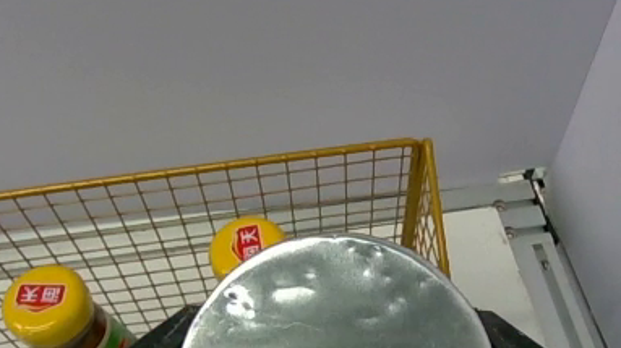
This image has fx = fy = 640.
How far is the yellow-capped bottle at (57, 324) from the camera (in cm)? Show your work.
Real span ≈ 2.9 cm
Edge pixels: (31, 346), (90, 298)
Apparent span = √((90 − 31)² + (346 − 298)²) = 76 px
Depth = focal length × real span ÷ apparent span = 640 × 2.9 ÷ 76 = 24.4 cm
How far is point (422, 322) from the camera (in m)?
0.107
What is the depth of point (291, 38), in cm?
42.3
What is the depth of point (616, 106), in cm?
46.0
